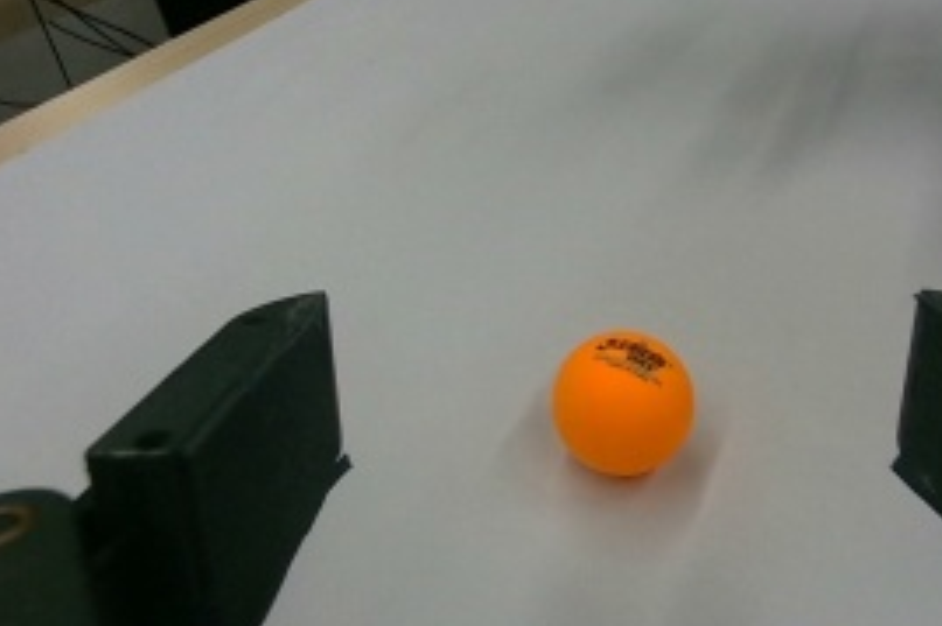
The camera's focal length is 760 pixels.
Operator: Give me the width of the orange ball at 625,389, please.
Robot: ~0.037 m
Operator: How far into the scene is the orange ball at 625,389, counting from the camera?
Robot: ~0.197 m
